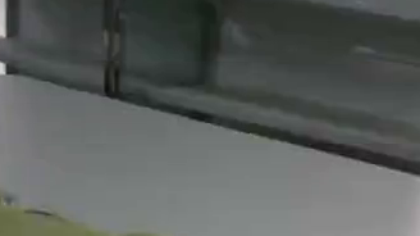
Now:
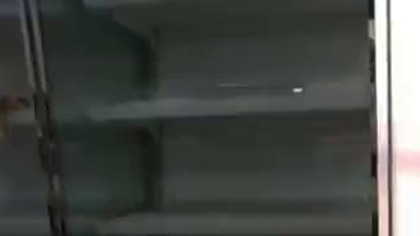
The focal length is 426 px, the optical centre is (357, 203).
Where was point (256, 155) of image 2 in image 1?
[318, 56]
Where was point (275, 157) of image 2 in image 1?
[337, 61]
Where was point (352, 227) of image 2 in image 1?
[408, 151]
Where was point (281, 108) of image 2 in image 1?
[361, 6]
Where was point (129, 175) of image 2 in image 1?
[187, 46]
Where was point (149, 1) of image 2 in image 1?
out of view
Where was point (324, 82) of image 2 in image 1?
out of view
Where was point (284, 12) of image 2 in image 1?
out of view
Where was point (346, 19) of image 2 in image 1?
out of view
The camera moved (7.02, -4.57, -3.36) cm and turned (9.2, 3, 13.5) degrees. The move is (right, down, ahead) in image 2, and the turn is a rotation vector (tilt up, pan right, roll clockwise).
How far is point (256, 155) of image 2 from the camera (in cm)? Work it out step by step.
In image 1: (318, 56)
Lens distortion: small
Corrected for the turn = (318, 56) rotated by (-9.2, -3, -13.5) degrees = (273, 143)
Disparity in x = 273 − 256 = 17 px
Pixels from centre = 273 − 357 = -84 px
Depth = (focal length × move right − pixels from centre × move ahead) ÷ disparity = (426 × 7.02 − (-84) × (-3.36)) ÷ 17 = (2990.52 − 282.24) ÷ 17 = 2708.28 ÷ 17 = 159.3 cm
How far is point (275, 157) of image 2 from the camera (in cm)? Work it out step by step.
In image 1: (337, 61)
Lens distortion: small
Corrected for the turn = (337, 61) rotated by (-9.2, -3, -13.5) degrees = (292, 143)
Disparity in x = 292 − 275 = 17 px
Pixels from centre = 292 − 357 = -65 px
Depth = (focal length × move right − pixels from centre × move ahead) ÷ disparity = (426 × 7.02 − (-65) × (-3.36)) ÷ 17 = (2990.52 − 218.4) ÷ 17 = 2772.12 ÷ 17 = 163.1 cm
